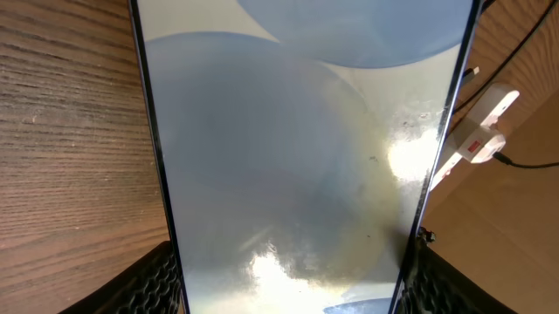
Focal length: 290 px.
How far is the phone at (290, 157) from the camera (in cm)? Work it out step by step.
Actual span: about 7.6 cm
Edges: (157, 157), (438, 157)
Span in pixels = 438 - 157 = 281 px
Distance = focal length * actual span / span in pixels = 290 * 7.6 / 281 = 7.8 cm
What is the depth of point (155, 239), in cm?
22.0
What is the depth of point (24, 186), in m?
0.14
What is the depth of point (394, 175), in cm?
7.8
